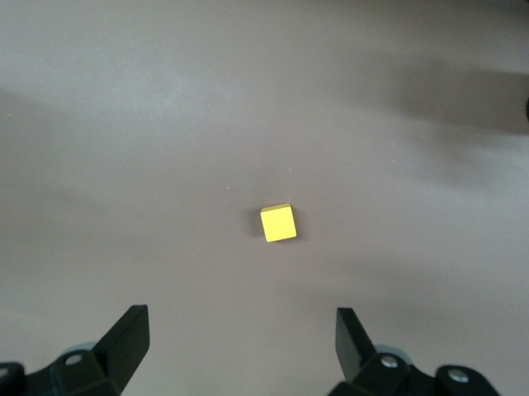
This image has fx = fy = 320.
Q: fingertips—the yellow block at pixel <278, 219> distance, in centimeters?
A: approx 34.9 cm
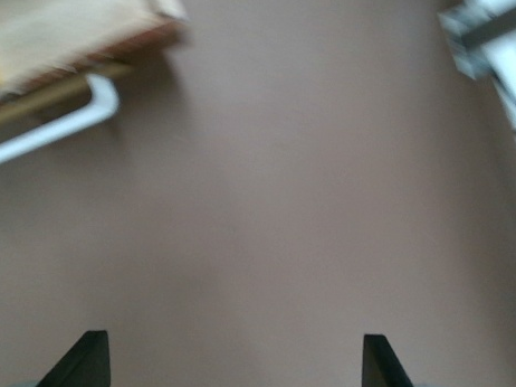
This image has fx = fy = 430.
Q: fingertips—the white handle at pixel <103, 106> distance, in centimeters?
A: approx 27.5 cm
